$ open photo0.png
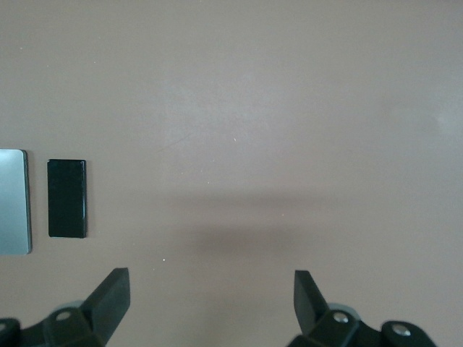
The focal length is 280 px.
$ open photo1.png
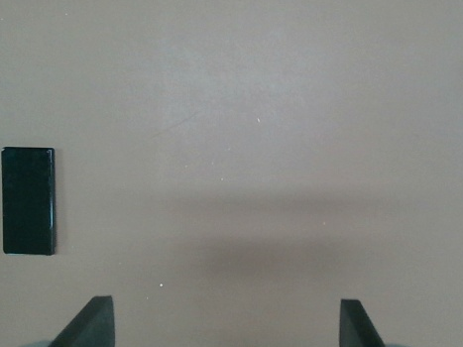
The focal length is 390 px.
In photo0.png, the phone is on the left.
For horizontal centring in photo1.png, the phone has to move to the right.
